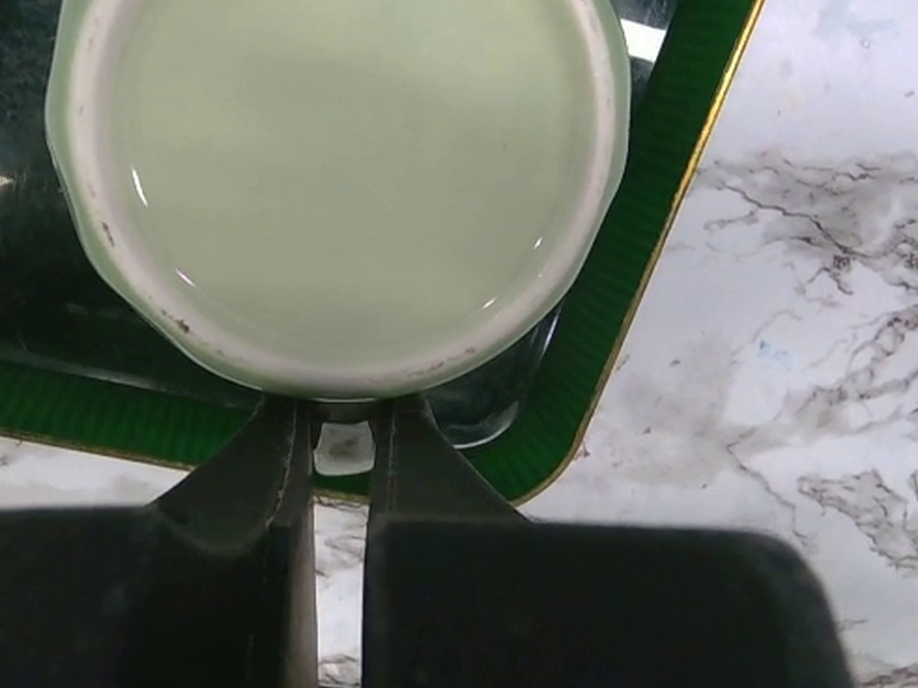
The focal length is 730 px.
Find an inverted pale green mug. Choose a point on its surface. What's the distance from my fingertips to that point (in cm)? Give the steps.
Where the fingertips would meet: at (355, 383), depth ≈ 14.9 cm
Inverted pale green mug: at (344, 96), depth ≈ 9.7 cm
Ahead = object depth − fingertip depth = 9.7 − 14.9 = -5.2 cm
Right of the fingertips ≈ 0.1 cm
Down from the fingertips ≈ -4.4 cm
Distance = √(ahead² + right² + down²) = √((-5.2)² + 0.1² + (-4.4)²) = 6.8 cm
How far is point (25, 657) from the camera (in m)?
0.030
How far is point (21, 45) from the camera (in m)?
0.171
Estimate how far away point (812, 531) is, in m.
0.250
